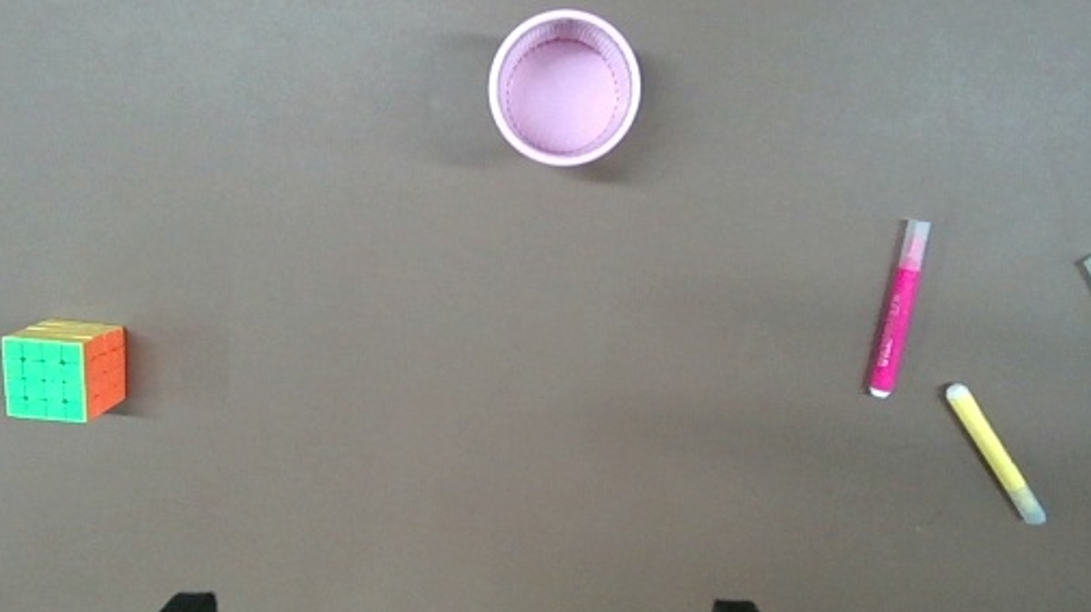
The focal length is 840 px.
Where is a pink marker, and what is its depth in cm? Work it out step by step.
Location: (915, 233)
Edge pixels: (879, 397), (920, 221)
Span in the image = √((920 - 879)² + (397 - 221)²) = 181 px
True span ≈ 13.1 cm
Depth = focal length × true span / span in the image = 840 × 13.1 / 181 = 60.8 cm
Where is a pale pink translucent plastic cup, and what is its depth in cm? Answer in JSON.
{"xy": [565, 72], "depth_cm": 57.8}
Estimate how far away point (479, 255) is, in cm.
61.7
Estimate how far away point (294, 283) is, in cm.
62.8
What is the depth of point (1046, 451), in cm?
63.2
